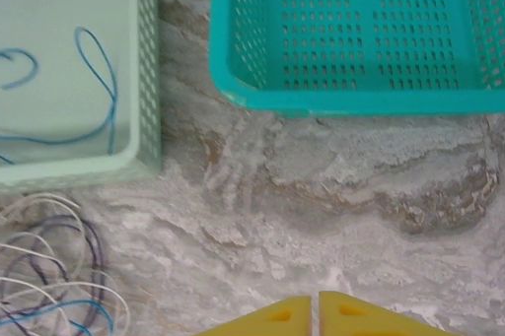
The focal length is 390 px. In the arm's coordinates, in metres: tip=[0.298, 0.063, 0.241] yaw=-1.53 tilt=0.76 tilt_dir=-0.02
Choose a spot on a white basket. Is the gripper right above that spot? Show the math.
White basket: pixel (110, 7)
Going straight down, the gripper lands at: (299, 298)
Offset right in the image ~ -0.181 m
Offset up in the image ~ 0.270 m
Image right, in the arm's axes = (cos(yaw), sin(yaw)) = (cos(-1.53), sin(-1.53)) = (0.041, -0.999)
Image up, in the arm's axes = (-sin(yaw), cos(yaw)) = (0.999, 0.041)
Move = offset right * image right + offset up * image up = -0.181 * (0.041, -0.999) + 0.270 * (0.999, 0.041) = (0.262, 0.192) m
Goal = tip + move = (0.298, 0.063) + (0.262, 0.192) = (0.560, 0.255) m
Length of the move = sqrt(0.262**2 + 0.192**2) = 0.325 m
Lined up (within 0.02 m)? 0.325 >= 0.02, so no
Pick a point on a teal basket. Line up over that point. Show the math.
Teal basket: pixel (336, 22)
Going straight down, the gripper lands at: (299, 298)
Offset right in the image ~ 0.039 m
Offset up in the image ~ 0.258 m
Image right, in the arm's axes = (cos(yaw), sin(yaw)) = (cos(-1.53), sin(-1.53)) = (0.041, -0.999)
Image up, in the arm's axes = (-sin(yaw), cos(yaw)) = (0.999, 0.041)
Move = offset right * image right + offset up * image up = 0.039 * (0.041, -0.999) + 0.258 * (0.999, 0.041) = (0.259, -0.028) m
Goal = tip + move = (0.298, 0.063) + (0.259, -0.028) = (0.557, 0.035) m
Length of the move = sqrt(0.259**2 + (-0.028)**2) = 0.261 m
Lined up to begin with (within 0.02 m)? 0.261 >= 0.02, so no
